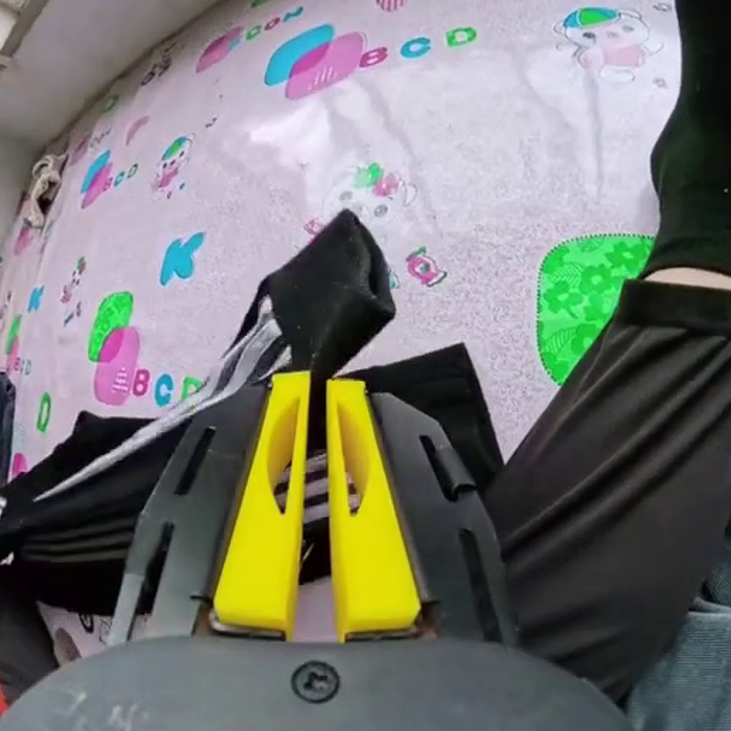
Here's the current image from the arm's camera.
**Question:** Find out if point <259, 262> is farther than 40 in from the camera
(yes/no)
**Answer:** no

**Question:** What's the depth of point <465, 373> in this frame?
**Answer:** 31.7 cm

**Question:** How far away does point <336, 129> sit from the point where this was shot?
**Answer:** 47.1 cm

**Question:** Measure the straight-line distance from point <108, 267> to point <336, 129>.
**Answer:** 53.5 cm

